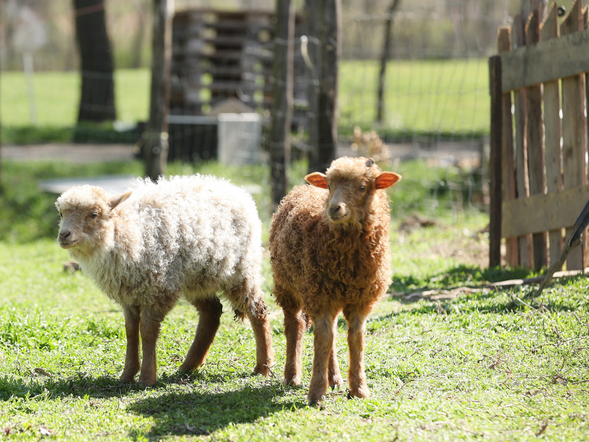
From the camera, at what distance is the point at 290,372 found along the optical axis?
29.9 feet

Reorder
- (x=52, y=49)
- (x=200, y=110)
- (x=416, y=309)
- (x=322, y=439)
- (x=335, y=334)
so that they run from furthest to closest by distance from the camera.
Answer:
(x=52, y=49) > (x=200, y=110) > (x=416, y=309) > (x=335, y=334) > (x=322, y=439)

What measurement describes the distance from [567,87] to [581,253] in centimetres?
173

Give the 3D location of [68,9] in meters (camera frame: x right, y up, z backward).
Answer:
(-13.61, 12.72, -73.94)

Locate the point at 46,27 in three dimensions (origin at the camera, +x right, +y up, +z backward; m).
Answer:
(-15.14, 11.81, -75.12)

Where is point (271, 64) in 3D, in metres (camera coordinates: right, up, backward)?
(-0.64, 4.36, -34.22)

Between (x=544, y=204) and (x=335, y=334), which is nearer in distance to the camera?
(x=335, y=334)

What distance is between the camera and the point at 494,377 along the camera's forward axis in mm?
8766

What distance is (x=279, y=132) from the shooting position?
62.0ft

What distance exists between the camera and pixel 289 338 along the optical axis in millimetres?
9195

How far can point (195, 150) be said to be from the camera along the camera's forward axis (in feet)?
94.2

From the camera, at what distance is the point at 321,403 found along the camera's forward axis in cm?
813

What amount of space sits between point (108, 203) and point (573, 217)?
5.55m

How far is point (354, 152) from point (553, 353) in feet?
63.2

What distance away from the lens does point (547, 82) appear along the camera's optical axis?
43.2 ft

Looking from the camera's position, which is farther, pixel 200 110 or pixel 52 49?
pixel 52 49

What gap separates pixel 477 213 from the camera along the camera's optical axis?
70.5 feet

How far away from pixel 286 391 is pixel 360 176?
5.70 feet

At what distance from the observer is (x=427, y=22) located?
63097 mm

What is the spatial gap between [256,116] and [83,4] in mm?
8666

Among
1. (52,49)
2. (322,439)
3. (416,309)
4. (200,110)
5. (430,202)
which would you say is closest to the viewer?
(322,439)

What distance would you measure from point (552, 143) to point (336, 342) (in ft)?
12.7

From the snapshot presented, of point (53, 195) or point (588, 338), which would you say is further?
point (53, 195)
